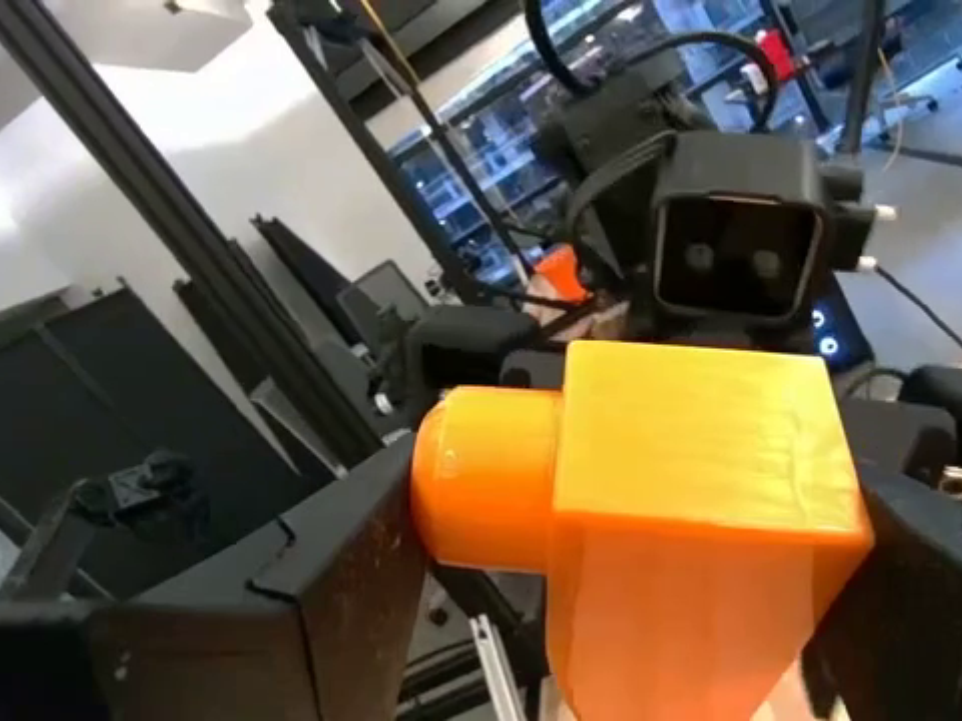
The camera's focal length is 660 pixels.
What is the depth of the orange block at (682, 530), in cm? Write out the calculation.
Real span ≈ 5.6 cm
Endpoints: (421, 530), (868, 530)
Span in pixels = 868 − 421 = 447 px
Distance from the camera = focal length × real span ÷ span in pixels = 660 × 5.6 ÷ 447 = 8.3 cm
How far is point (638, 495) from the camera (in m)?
0.08
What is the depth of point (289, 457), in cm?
352.3
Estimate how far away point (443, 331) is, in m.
0.19
